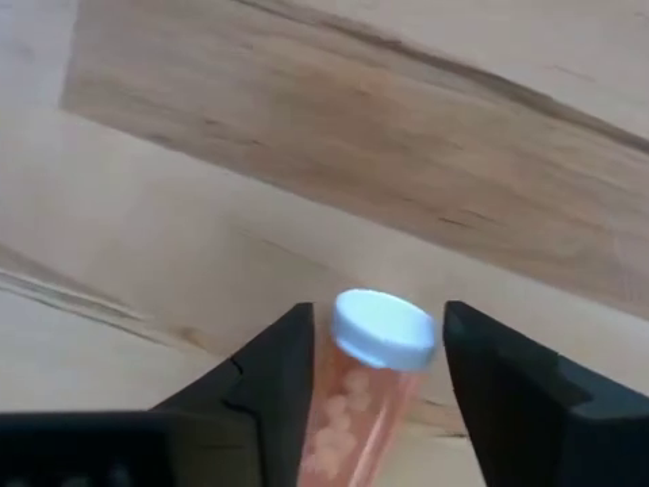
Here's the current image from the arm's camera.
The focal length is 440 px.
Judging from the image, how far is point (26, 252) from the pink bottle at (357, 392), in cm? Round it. 9 cm
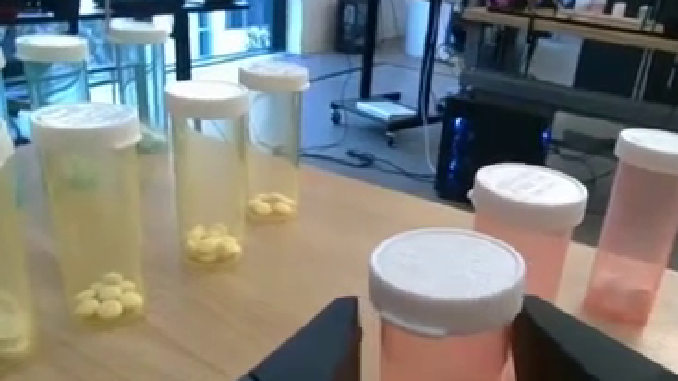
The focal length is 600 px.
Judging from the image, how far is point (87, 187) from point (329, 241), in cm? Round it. 10 cm
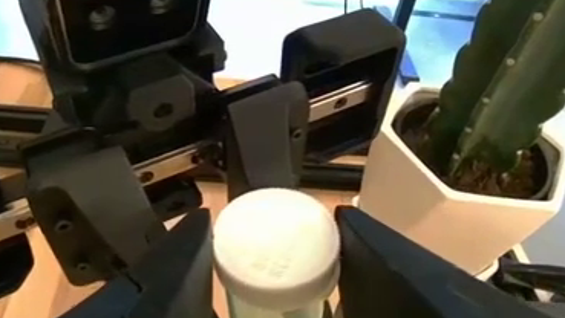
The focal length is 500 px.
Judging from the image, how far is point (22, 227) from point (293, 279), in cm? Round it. 10 cm
